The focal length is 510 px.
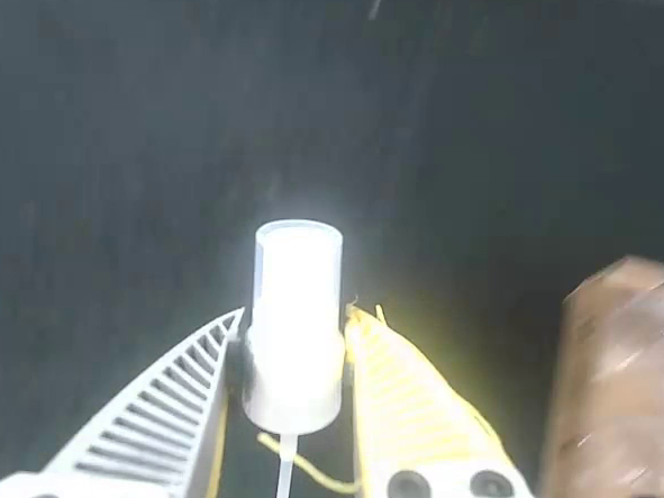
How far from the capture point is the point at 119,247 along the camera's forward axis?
352 millimetres

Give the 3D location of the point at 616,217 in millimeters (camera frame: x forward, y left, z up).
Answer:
(346, -187, 21)

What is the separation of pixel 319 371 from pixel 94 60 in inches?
14.86

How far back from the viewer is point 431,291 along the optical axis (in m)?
0.337

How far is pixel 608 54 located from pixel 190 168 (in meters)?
0.312

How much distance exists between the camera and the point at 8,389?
32.9 cm

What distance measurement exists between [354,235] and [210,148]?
12.4 centimetres

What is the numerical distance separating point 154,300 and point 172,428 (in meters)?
0.268

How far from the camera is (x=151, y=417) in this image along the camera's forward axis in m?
0.091

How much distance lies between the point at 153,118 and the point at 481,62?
0.807 ft

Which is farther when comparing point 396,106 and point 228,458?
point 396,106

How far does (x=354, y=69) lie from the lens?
15.09 inches

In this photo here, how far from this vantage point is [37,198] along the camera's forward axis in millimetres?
366

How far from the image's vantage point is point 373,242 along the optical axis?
0.347m

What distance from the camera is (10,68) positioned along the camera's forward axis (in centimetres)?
39.8

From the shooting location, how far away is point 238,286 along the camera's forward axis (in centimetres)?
34.1

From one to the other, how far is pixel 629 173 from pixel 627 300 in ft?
0.367

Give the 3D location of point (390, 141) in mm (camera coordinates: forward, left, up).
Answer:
(367, -42, 77)

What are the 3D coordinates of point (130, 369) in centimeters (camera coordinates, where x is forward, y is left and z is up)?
(32.9, 13.1, -7.8)
